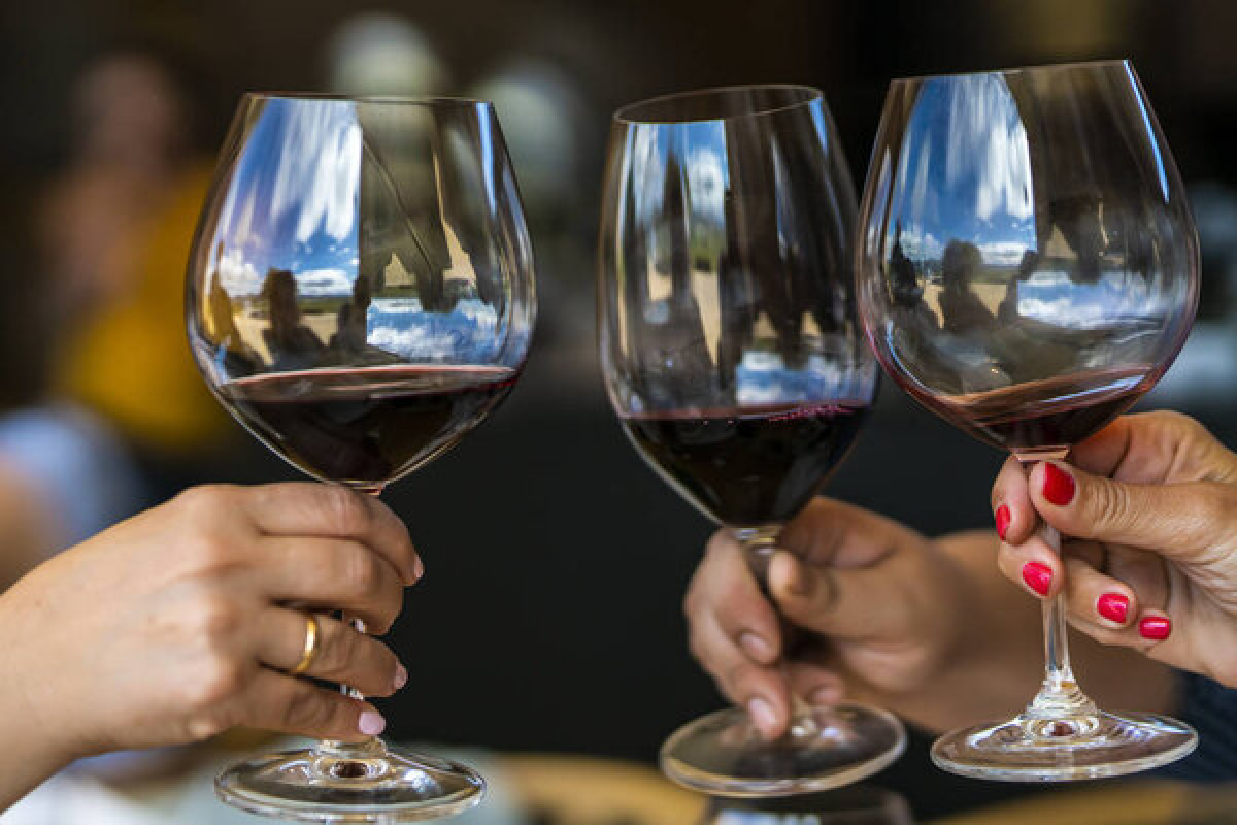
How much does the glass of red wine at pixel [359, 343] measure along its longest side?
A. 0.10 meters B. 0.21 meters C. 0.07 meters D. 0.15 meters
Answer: B
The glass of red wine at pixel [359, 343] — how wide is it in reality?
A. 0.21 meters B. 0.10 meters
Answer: B
